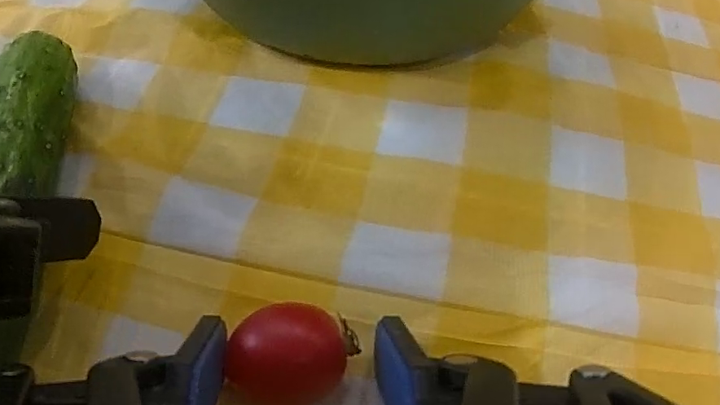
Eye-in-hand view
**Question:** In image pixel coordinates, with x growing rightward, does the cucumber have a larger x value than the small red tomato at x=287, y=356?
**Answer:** No.

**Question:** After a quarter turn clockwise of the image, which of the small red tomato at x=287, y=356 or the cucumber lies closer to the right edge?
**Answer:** The cucumber.

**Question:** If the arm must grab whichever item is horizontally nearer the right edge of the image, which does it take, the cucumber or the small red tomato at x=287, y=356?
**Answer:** The small red tomato.

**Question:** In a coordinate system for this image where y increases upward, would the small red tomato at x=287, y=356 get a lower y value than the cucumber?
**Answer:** Yes.

